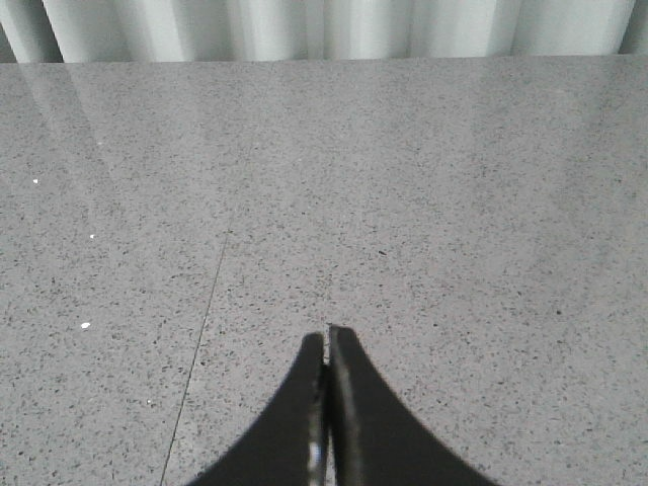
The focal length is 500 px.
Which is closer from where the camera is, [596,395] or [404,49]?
[596,395]

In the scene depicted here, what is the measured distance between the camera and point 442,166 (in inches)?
18.17

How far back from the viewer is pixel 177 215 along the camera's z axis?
0.42 meters

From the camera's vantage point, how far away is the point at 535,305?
1.114 feet

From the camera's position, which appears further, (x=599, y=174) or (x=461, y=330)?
(x=599, y=174)

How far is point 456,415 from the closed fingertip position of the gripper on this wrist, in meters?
0.20

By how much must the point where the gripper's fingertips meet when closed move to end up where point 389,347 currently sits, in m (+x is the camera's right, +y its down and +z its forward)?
(0.041, 0.042, 0.201)

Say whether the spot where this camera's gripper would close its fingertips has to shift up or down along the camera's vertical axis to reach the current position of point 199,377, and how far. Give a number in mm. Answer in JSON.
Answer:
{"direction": "down", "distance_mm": 57}

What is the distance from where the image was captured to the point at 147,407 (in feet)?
0.96

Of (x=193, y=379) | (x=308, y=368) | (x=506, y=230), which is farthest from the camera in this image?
(x=506, y=230)

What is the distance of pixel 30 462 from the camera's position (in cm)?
27.0

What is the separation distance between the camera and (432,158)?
472mm

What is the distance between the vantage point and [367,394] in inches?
3.31

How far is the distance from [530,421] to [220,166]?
33.0 centimetres

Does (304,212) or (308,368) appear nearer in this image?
(308,368)

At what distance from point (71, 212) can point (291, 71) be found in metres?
0.32

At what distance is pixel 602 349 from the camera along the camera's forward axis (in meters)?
0.31

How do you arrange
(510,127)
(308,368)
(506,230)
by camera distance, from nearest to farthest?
1. (308,368)
2. (506,230)
3. (510,127)

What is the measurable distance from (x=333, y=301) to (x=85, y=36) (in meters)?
0.53

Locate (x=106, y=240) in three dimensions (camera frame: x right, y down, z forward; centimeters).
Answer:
(-17.0, 0.7, 39.9)

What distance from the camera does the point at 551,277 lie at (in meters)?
0.36

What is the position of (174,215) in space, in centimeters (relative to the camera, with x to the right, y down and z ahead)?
(-12.3, -1.3, 41.9)

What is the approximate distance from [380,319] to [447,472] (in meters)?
0.27

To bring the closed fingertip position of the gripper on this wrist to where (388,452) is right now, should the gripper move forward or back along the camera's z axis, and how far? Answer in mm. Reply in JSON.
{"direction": "back", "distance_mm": 49}

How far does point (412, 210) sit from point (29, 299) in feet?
0.97

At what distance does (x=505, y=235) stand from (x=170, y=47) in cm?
48.3

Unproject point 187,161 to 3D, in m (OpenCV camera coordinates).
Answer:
(-0.127, -0.067, 0.479)
